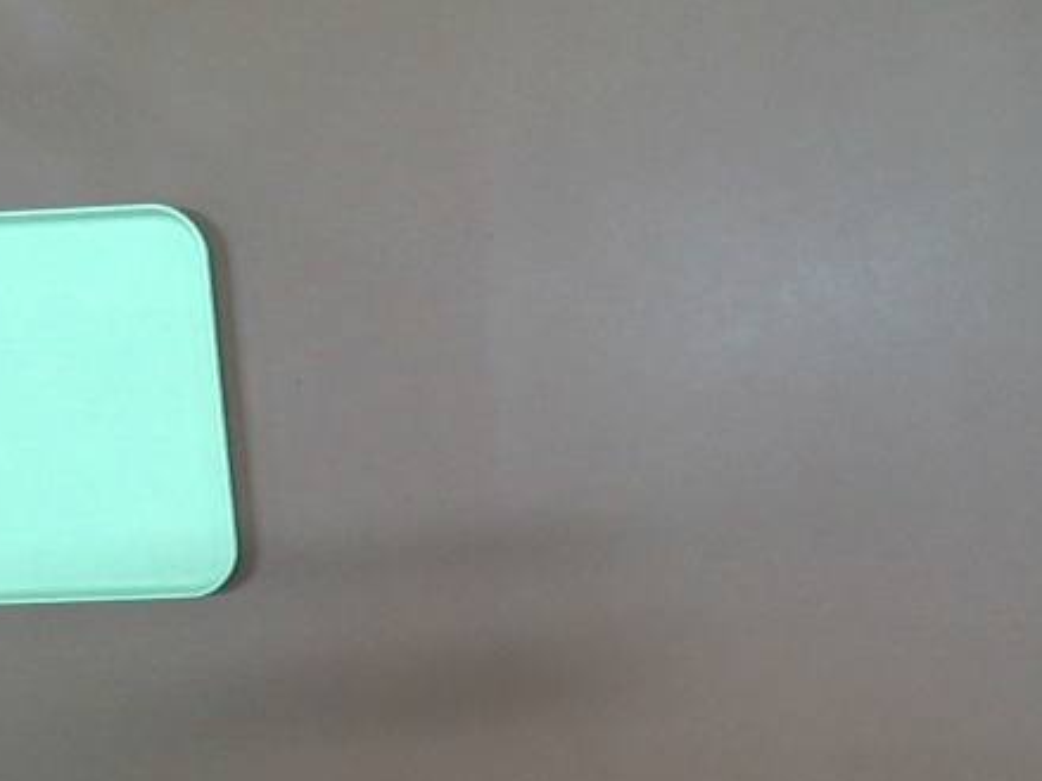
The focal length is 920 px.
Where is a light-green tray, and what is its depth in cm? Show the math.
Location: (41, 437)
Endpoints: (29, 212), (43, 601)
Size in pixels = sqrt((43 - 29)^2 + (601 - 212)^2) = 389 px
True size ≈ 26.7 cm
Distance from the camera = focal length * true size / size in pixels = 920 * 26.7 / 389 = 63.1 cm
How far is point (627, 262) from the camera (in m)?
0.610
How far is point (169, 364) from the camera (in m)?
0.625
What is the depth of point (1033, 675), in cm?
64.2
